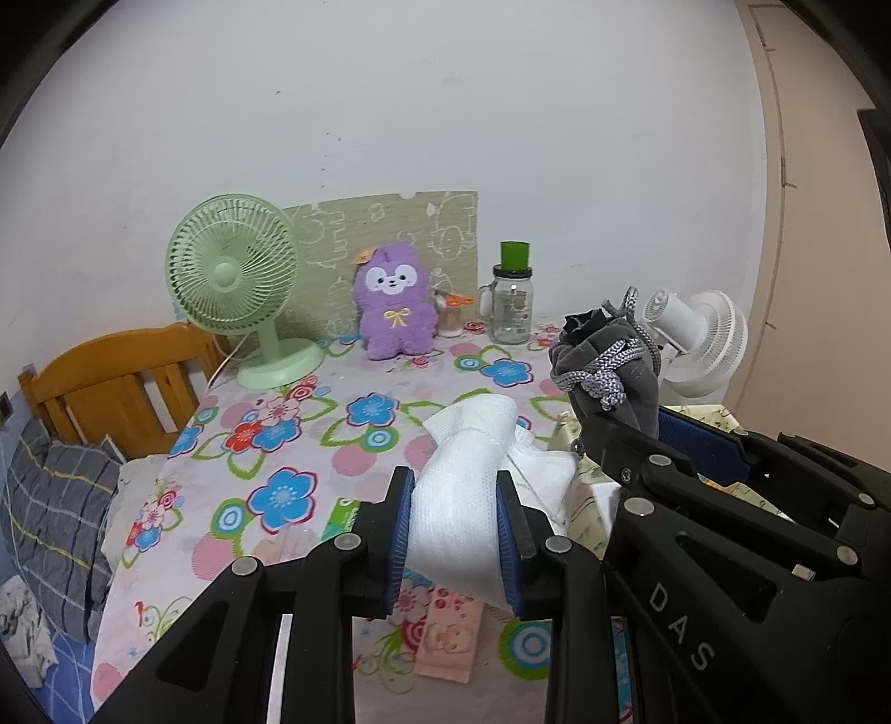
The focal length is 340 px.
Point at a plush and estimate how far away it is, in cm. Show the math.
Location: (396, 301)
Endpoints: (357, 307), (430, 293)
Size in pixels = sqrt((430 - 357)^2 + (307 - 293)^2) = 74 px
Physical size: about 13.6 cm
Depth = focal length * physical size / size in pixels = 340 * 13.6 / 74 = 62.5 cm
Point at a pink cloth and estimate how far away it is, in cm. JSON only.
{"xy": [451, 641], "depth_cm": 19.9}
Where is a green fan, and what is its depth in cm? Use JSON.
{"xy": [234, 279], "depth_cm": 38.9}
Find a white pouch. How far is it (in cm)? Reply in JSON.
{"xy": [463, 502], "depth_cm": 10.4}
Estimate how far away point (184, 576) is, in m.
0.224
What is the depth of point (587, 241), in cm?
70.4
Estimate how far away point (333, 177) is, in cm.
53.9
